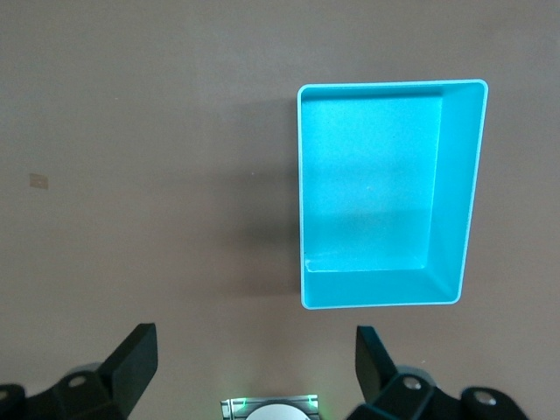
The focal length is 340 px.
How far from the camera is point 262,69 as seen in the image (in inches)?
19.95

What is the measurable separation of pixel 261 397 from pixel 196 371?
0.143 meters

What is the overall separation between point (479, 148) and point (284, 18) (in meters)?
0.325

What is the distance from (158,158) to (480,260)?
0.581 meters

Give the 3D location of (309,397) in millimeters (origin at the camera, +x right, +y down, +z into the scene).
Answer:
(55, 380, 687)

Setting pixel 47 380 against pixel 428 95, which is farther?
pixel 47 380

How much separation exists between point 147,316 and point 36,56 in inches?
18.12

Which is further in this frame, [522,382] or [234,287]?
[522,382]

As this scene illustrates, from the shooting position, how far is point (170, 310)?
62.5 centimetres

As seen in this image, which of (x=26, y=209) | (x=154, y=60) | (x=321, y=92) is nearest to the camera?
(x=321, y=92)

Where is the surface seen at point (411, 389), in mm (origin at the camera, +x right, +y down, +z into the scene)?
(39, 54, 101)

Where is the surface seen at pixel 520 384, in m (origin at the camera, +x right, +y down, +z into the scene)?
(0.482, 0.351, 0.679)

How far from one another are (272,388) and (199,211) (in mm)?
391

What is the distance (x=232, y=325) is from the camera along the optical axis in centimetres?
63.5

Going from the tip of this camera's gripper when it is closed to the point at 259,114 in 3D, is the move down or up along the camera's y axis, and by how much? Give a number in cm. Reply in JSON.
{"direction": "up", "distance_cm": 21.1}

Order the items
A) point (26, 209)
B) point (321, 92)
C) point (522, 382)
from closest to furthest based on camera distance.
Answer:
1. point (321, 92)
2. point (26, 209)
3. point (522, 382)

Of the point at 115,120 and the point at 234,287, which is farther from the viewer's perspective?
the point at 234,287

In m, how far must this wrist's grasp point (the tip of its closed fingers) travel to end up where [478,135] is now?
0.417

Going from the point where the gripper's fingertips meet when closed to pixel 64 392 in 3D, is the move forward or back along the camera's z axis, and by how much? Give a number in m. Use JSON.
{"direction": "back", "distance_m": 0.062}

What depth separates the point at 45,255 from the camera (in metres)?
0.591

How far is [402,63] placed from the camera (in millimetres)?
505

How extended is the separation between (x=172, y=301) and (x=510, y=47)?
689 mm

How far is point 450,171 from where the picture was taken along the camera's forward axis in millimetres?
509

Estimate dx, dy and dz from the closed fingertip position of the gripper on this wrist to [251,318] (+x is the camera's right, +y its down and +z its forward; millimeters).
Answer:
(-46, 139, 467)

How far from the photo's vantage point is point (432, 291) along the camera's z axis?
534mm

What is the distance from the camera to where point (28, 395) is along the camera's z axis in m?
0.675

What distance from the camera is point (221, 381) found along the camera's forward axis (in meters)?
0.673
